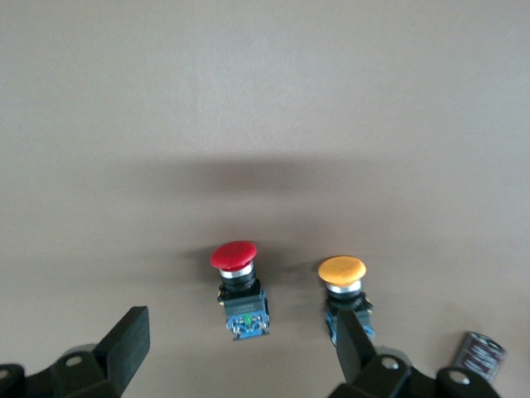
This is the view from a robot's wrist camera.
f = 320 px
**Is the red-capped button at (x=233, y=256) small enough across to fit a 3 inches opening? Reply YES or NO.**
YES

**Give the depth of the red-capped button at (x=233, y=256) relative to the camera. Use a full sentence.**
The estimated depth of the red-capped button at (x=233, y=256) from the camera is 10.3 inches.

